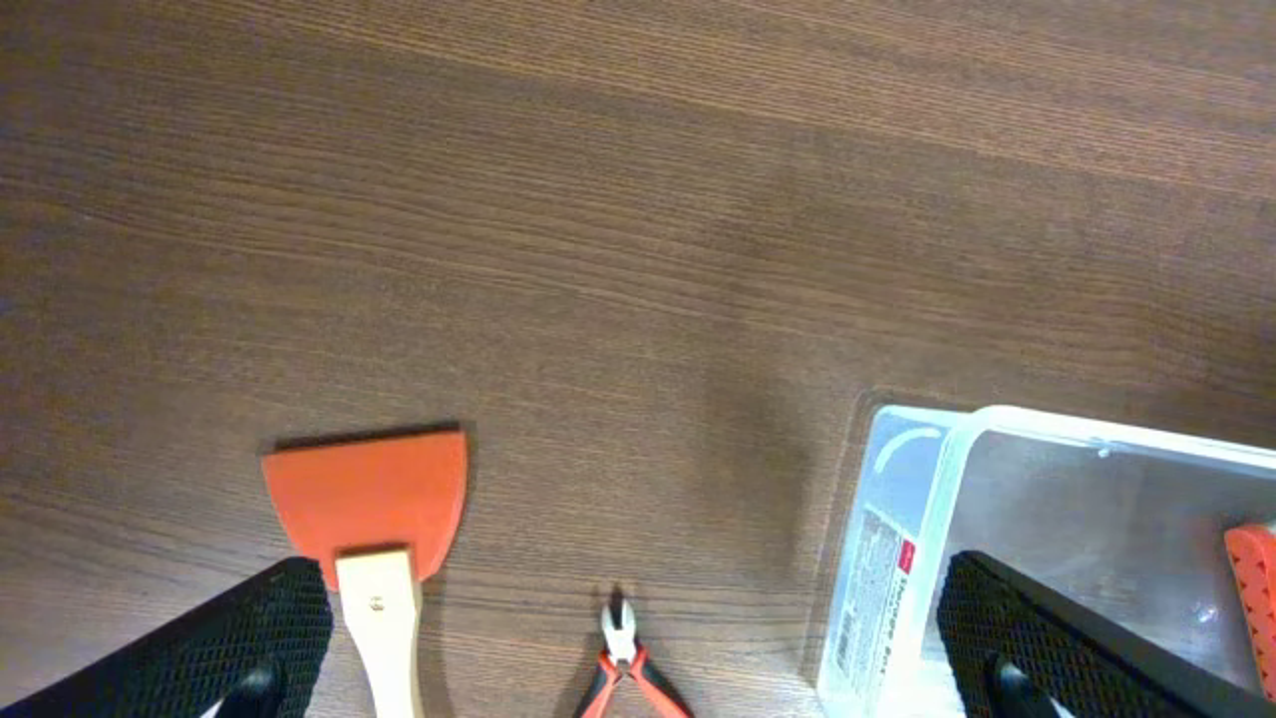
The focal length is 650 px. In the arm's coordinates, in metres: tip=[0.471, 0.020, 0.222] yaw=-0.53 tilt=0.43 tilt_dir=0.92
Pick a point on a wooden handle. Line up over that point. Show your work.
Wooden handle: pixel (379, 585)
Going straight down, the gripper lands at: (613, 413)
Error right in the image ≈ -0.111 m
Error up in the image ≈ -0.081 m
Image right, in the arm's axes = (cos(yaw), sin(yaw)) = (cos(-0.53), sin(-0.53)) = (0.863, -0.506)
Image up, in the arm's axes = (-sin(yaw), cos(yaw)) = (0.506, 0.863)
Move = error right × image right + error up × image up = -0.111 × (0.863, -0.506) + (-0.081) × (0.506, 0.863) = (-0.137, -0.014) m
Goal = tip + move = (0.471, 0.020) + (-0.137, -0.014) = (0.334, 0.006) m
Length of the move = √((-0.137)² + (-0.014)²) = 0.138 m
Lined up before the move (within 0.02 m)? 0.138 ≥ 0.02, so no
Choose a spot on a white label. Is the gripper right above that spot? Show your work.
White label: pixel (884, 551)
Going straight down, the gripper lands at: (613, 413)
Error right in the image ≈ 0.119 m
Error up in the image ≈ -0.054 m
Image right, in the arm's axes = (cos(yaw), sin(yaw)) = (cos(-0.53), sin(-0.53)) = (0.863, -0.506)
Image up, in the arm's axes = (-sin(yaw), cos(yaw)) = (0.506, 0.863)
Move = error right × image right + error up × image up = 0.119 × (0.863, -0.506) + (-0.054) × (0.506, 0.863) = (0.075, -0.107) m
Goal = tip + move = (0.471, 0.020) + (0.075, -0.107) = (0.546, -0.087) m
Length of the move = √(0.075² + (-0.107)²) = 0.131 m
Lined up (within 0.02 m)? 0.131 ≥ 0.02, so no
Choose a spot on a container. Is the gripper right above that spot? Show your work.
Container: pixel (1101, 501)
Going straight down, the gripper lands at: (613, 413)
Error right in the image ≈ 0.263 m
Error up in the image ≈ -0.047 m
Image right, in the arm's axes = (cos(yaw), sin(yaw)) = (cos(-0.53), sin(-0.53)) = (0.863, -0.506)
Image up, in the arm's axes = (-sin(yaw), cos(yaw)) = (0.506, 0.863)
Move = error right × image right + error up × image up = 0.263 × (0.863, -0.506) + (-0.047) × (0.506, 0.863) = (0.203, -0.174) m
Goal = tip + move = (0.471, 0.020) + (0.203, -0.174) = (0.674, -0.154) m
Length of the move = √(0.203² + (-0.174)²) = 0.267 m
Lined up (within 0.02 m)? 0.267 ≥ 0.02, so no
